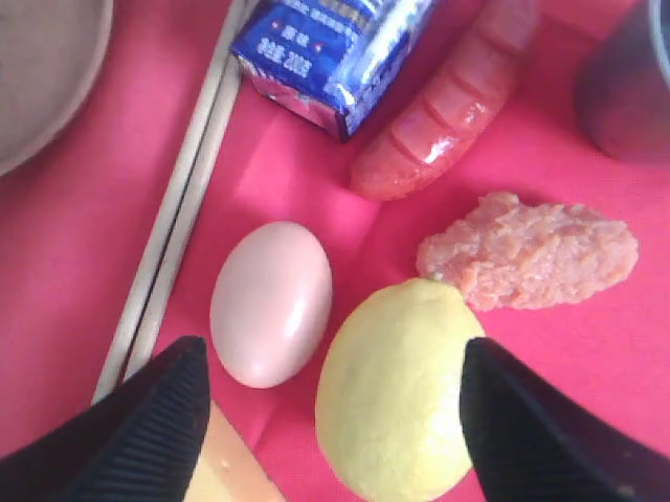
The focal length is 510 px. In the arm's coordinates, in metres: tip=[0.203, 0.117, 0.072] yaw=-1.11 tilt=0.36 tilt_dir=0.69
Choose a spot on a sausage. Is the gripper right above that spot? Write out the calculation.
Sausage: pixel (473, 84)
Going straight down, the gripper lands at: (347, 335)
Gap right in the picture ≈ 0.041 m
Gap up in the picture ≈ 0.086 m
Picture right, in the arm's axes = (cos(yaw), sin(yaw)) = (cos(-1.11), sin(-1.11)) = (0.445, -0.896)
Picture up, in the arm's axes = (-sin(yaw), cos(yaw)) = (0.896, 0.445)
Move = gap right × picture right + gap up × picture up = 0.041 × (0.445, -0.896) + 0.086 × (0.896, 0.445) = (0.095, 0.002) m
New position = tip + move = (0.203, 0.117) + (0.095, 0.002) = (0.298, 0.119) m
Length of the move = √(0.095² + 0.002²) = 0.095 m
Lined up (within 0.02 m)? 0.095 ≥ 0.02, so no
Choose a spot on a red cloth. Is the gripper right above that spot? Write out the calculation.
Red cloth: pixel (77, 208)
Going straight down, the gripper lands at: (347, 335)
Gap right in the picture ≈ -0.111 m
Gap up in the picture ≈ 0.041 m
Picture right, in the arm's axes = (cos(yaw), sin(yaw)) = (cos(-1.11), sin(-1.11)) = (0.445, -0.896)
Picture up, in the arm's axes = (-sin(yaw), cos(yaw)) = (0.896, 0.445)
Move = gap right × picture right + gap up × picture up = -0.111 × (0.445, -0.896) + 0.041 × (0.896, 0.445) = (-0.013, 0.118) m
New position = tip + move = (0.203, 0.117) + (-0.013, 0.118) = (0.190, 0.235) m
Length of the move = √((-0.013)² + 0.118²) = 0.119 m
Lined up (within 0.02 m)? 0.119 ≥ 0.02, so no
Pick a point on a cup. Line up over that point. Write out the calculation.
Cup: pixel (622, 93)
Going straight down, the gripper lands at: (347, 335)
Gap right in the picture ≈ 0.082 m
Gap up in the picture ≈ 0.077 m
Picture right, in the arm's axes = (cos(yaw), sin(yaw)) = (cos(-1.11), sin(-1.11)) = (0.445, -0.896)
Picture up, in the arm's axes = (-sin(yaw), cos(yaw)) = (0.896, 0.445)
Move = gap right × picture right + gap up × picture up = 0.082 × (0.445, -0.896) + 0.077 × (0.896, 0.445) = (0.105, -0.039) m
New position = tip + move = (0.203, 0.117) + (0.105, -0.039) = (0.308, 0.078) m
Length of the move = √(0.105² + (-0.039)²) = 0.112 m
Already lined up (within 0.02 m)? 0.112 ≥ 0.02, so no
